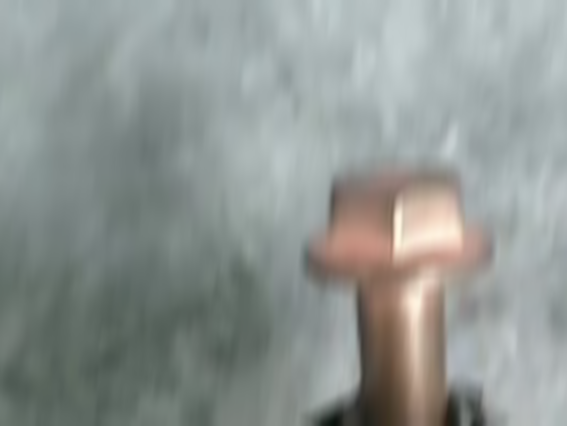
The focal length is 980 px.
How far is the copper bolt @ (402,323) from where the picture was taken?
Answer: It's 4.3 inches away.
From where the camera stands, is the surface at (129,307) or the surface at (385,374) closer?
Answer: The closer one is the surface at (385,374).
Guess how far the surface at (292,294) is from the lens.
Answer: Somewhere near 6.5 inches.
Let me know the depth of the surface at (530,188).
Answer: Close to 6.7 inches.
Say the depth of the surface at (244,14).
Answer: It's 6.9 inches away.
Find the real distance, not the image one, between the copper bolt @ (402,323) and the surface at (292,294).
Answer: I get 2.3 inches.
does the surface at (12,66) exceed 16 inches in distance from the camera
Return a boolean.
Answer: false
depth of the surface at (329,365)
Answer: It's about 6.5 inches away.
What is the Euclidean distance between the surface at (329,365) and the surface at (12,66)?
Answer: Around 2.9 inches.
